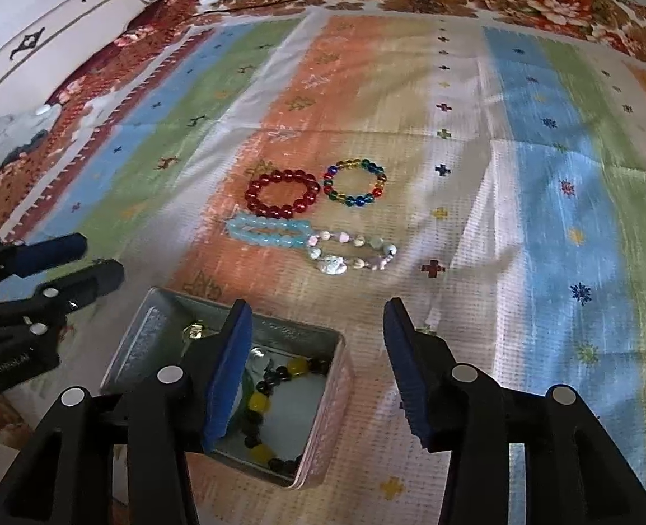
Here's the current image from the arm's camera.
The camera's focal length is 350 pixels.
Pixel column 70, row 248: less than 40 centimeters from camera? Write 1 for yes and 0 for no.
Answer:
1
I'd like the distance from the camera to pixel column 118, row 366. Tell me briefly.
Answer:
Estimated at 19.1 centimeters.
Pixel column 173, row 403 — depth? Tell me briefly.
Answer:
Close to 7.1 centimeters.
